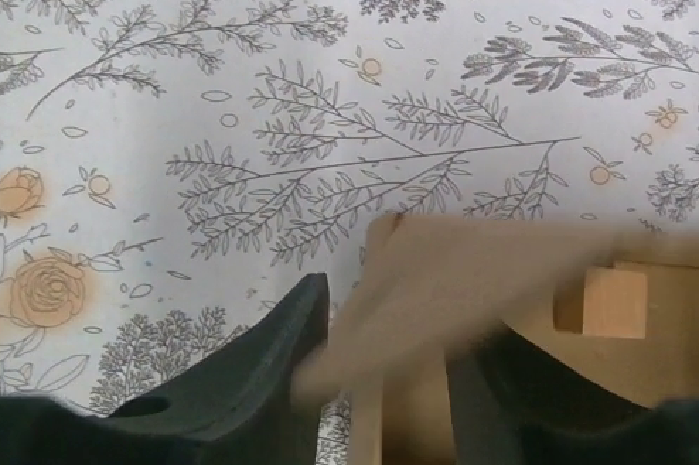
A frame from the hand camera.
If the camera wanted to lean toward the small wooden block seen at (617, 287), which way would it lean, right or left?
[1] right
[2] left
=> [1]
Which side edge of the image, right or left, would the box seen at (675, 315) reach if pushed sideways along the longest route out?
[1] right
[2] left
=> [2]
